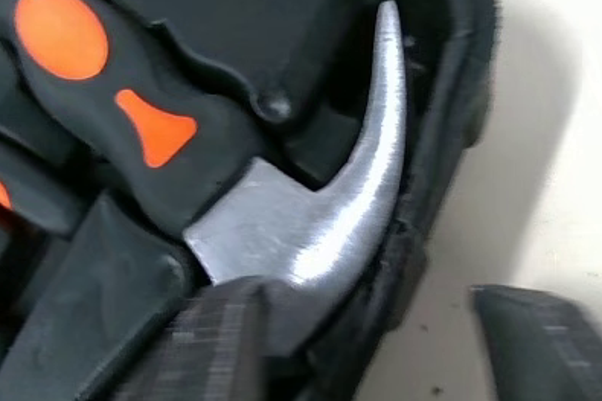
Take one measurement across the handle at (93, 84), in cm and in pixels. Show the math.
Physical span: about 2.8 cm
Opposite edges: (59, 121), (144, 32)
Apparent span = sqrt((144 - 59)^2 + (121 - 32)^2) = 123 px
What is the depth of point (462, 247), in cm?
13.2
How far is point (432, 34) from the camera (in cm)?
12.1
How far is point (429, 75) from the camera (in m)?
0.13
